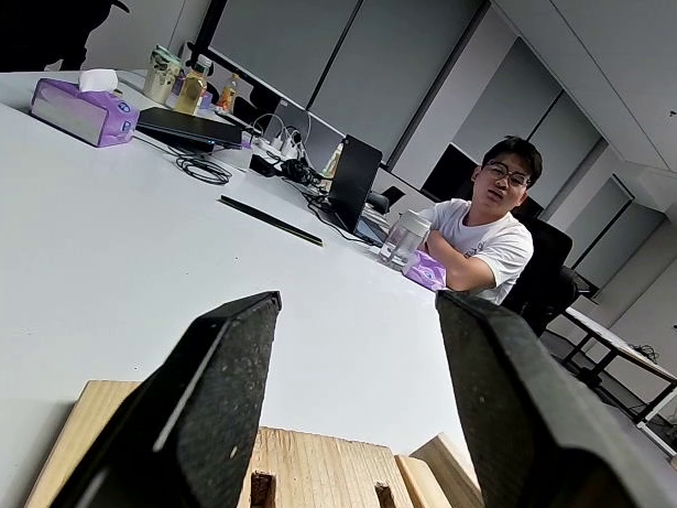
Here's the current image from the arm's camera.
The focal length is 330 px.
Am I right that the spot at x=472, y=205 is closer to the camera than the spot at x=478, y=461, or not?
no
distance camera the spot at x=240, y=465
(Unit: centimetres) Write numbers in words.
seven centimetres
Camera-to-spot at x=526, y=325 range, in centimetres? Write numbers in words.
seven centimetres
How far away does the spot at x=32, y=444 sit from the point where this was shot, in centimetres? Write numbers in words.
sixteen centimetres
Give me the range from the camera to the spot at x=242, y=149. (Unit: centimetres) Write numbers in words.
ninety-one centimetres
